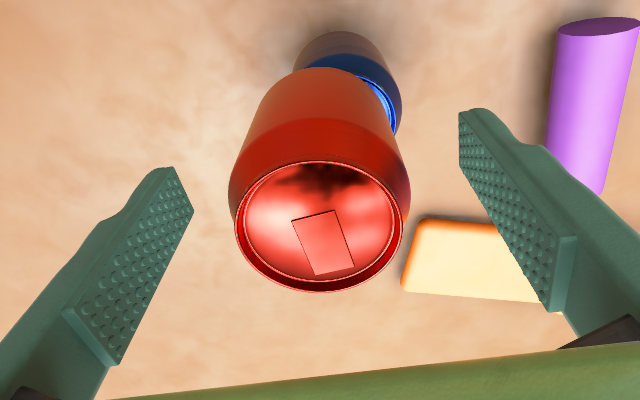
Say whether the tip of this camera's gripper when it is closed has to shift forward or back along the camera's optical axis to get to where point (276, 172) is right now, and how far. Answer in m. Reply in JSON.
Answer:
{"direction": "back", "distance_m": 0.035}

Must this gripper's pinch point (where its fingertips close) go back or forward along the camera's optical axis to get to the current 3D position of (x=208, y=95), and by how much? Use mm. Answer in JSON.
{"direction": "forward", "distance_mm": 124}

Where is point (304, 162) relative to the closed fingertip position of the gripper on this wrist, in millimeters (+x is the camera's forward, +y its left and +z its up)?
(-41, 2, -3)

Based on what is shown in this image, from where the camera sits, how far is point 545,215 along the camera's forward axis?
0.268 feet

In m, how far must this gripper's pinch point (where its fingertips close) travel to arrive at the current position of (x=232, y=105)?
0.151

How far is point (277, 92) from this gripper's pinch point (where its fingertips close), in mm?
32

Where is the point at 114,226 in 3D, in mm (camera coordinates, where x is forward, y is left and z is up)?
(115, 61, -8)

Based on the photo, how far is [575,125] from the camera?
0.241 metres

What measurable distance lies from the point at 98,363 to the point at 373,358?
380 mm

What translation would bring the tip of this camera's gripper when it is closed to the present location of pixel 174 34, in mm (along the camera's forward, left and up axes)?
(102, 91, 93)

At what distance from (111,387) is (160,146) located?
35.0 cm

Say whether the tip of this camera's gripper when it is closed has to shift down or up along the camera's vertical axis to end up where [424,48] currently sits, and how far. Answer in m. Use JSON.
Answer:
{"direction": "up", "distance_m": 0.085}

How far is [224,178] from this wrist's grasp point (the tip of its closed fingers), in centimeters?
17.7

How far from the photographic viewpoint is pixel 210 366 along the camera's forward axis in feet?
1.461

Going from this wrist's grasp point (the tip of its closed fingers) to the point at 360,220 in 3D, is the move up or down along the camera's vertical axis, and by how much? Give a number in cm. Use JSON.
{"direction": "down", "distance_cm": 1.9}

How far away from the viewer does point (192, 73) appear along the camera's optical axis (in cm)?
26.1

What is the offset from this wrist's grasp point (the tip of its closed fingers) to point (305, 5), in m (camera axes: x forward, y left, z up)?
(0.092, 0.007, 0.107)

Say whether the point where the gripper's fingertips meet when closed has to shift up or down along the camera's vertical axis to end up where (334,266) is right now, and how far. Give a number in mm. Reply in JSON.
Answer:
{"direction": "down", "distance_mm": 35}

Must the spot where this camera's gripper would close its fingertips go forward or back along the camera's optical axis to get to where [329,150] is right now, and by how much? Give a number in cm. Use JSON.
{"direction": "back", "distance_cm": 3.7}

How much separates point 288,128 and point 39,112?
0.839 feet
